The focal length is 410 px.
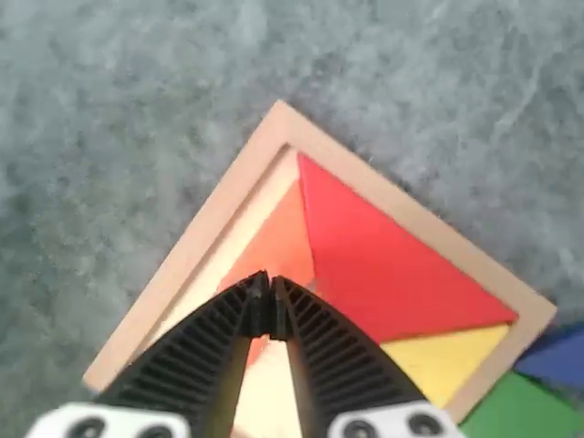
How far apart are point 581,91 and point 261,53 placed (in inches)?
4.28

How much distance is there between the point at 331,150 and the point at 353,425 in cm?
8.5

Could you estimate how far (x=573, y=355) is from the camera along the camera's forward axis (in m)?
0.147

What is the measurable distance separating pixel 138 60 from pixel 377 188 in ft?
0.297

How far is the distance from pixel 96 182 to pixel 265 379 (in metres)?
0.094

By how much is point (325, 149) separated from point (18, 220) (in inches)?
4.38

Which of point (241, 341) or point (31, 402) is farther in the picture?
point (31, 402)

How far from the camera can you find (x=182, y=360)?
90 millimetres

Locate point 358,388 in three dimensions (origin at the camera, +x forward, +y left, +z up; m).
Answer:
(0.083, -0.014, -0.035)

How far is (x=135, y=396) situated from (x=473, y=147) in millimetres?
126

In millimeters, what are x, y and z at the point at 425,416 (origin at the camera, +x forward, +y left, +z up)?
(75, -25, -37)

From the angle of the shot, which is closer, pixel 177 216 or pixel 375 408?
pixel 375 408

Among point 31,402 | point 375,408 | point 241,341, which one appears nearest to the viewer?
point 375,408

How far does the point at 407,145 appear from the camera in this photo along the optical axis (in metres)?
0.143

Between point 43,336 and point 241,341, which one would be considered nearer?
point 241,341

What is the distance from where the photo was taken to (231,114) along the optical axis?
141 mm

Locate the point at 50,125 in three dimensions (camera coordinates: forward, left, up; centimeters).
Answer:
(14.3, 8.1, 3.0)

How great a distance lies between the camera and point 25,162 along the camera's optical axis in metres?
0.145

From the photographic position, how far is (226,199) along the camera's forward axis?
139 mm

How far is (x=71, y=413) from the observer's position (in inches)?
2.86

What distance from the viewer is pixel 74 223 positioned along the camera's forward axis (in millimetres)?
148

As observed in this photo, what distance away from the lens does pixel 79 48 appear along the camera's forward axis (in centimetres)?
13.9

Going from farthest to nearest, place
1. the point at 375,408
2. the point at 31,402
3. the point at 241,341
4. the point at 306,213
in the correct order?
the point at 31,402 → the point at 306,213 → the point at 241,341 → the point at 375,408
